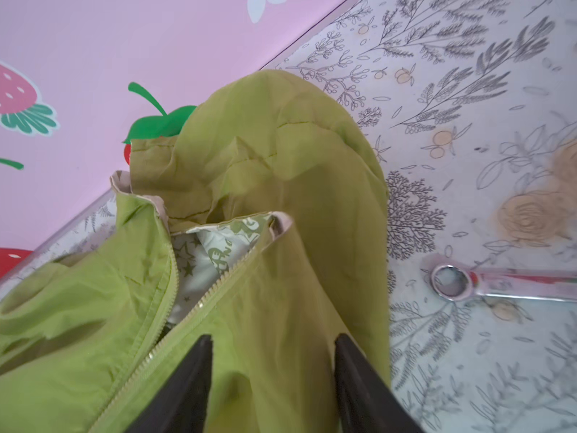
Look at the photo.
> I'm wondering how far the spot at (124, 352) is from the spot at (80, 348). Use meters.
0.04
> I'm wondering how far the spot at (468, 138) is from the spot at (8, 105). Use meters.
0.43
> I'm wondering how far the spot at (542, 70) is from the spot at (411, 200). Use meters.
0.11
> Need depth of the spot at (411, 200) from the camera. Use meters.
0.18
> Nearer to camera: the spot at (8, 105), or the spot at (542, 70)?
spot at (542, 70)
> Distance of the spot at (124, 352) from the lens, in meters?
0.18
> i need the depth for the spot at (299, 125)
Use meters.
0.16
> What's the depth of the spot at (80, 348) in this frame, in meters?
0.18
